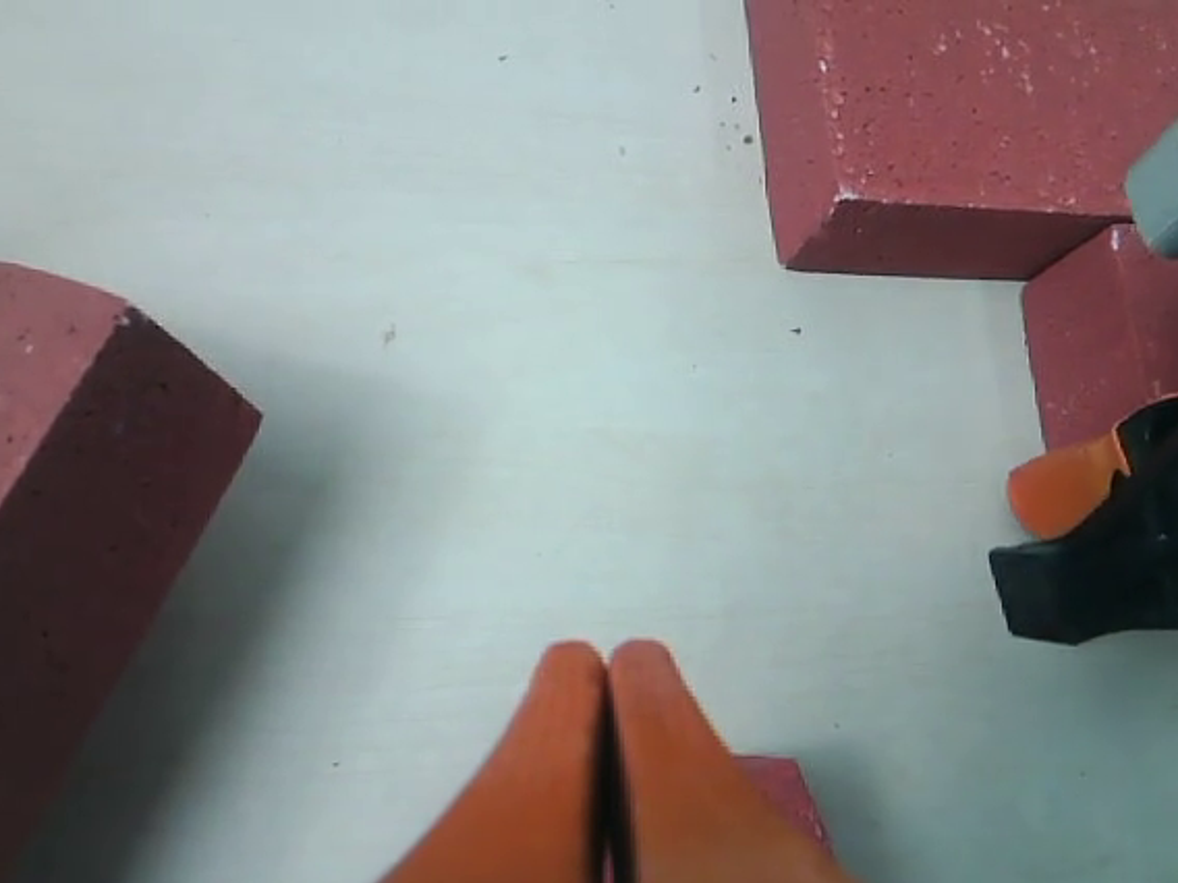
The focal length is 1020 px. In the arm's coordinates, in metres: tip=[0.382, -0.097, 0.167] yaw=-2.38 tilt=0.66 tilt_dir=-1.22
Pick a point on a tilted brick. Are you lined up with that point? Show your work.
Tilted brick: pixel (38, 537)
Where the gripper would land if it went straight down: (410, 708)
Gap right in the image ≈ -0.080 m
Gap up in the image ≈ 0.032 m
Image right, in the arm's axes = (cos(yaw), sin(yaw)) = (cos(-2.38), sin(-2.38)) = (-0.724, -0.690)
Image up, in the arm's axes = (-sin(yaw), cos(yaw)) = (0.690, -0.724)
Move = gap right * image right + gap up * image up = -0.080 * (-0.724, -0.690) + 0.032 * (0.690, -0.724) = (0.080, 0.032) m
Target = tip + move = (0.382, -0.097) + (0.080, 0.032) = (0.462, -0.065) m
Distance to move = sqrt(0.080^2 + 0.032^2) = 0.086 m
Lined up (within 0.02 m)? 0.086 >= 0.02, so no
